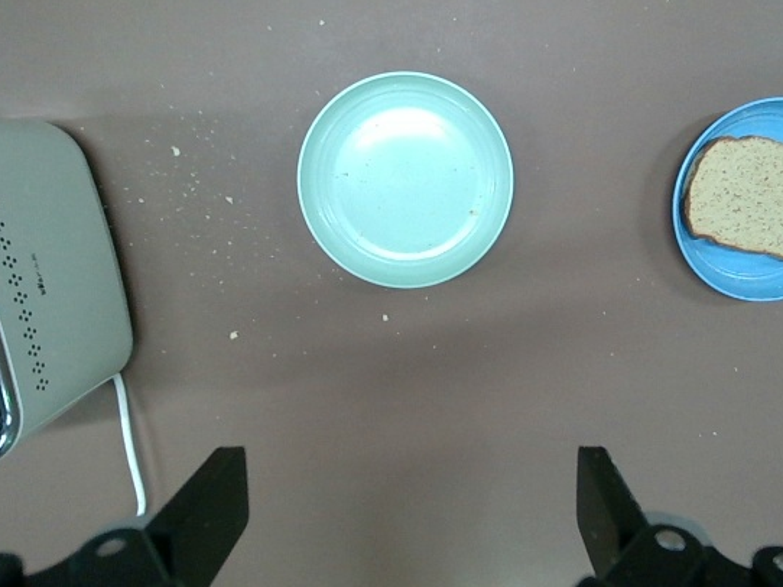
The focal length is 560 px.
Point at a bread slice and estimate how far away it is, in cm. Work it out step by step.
Position in the image: (754, 195)
Endpoints: (744, 249), (769, 139)
Size in pixels = sqrt((769 - 744)^2 + (249 - 139)^2) = 113 px
Actual size: about 10.7 cm
Distance from the camera = focal length * actual size / size in pixels = 560 * 10.7 / 113 = 53.0 cm
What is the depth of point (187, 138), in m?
0.518
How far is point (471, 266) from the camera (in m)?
0.555
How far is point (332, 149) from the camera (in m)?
0.519
